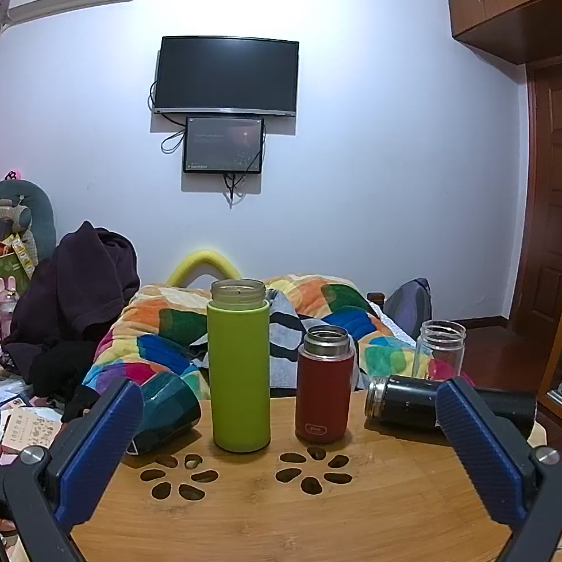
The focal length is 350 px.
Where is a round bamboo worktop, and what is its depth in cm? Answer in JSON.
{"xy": [291, 529], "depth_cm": 24.2}
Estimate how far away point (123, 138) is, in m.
1.611
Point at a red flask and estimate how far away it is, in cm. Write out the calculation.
Location: (325, 385)
Endpoints: (296, 382), (353, 386)
Size in pixels = sqrt((353 - 296)^2 + (386 - 382)^2) = 57 px
True size: about 6.2 cm
Distance = focal length * true size / size in pixels = 350 * 6.2 / 57 = 38.1 cm
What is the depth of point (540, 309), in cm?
202.9
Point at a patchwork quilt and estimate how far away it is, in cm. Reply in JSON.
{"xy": [337, 311], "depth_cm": 104.8}
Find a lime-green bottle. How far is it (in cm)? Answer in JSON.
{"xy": [239, 368], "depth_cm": 33.1}
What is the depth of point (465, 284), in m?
2.258
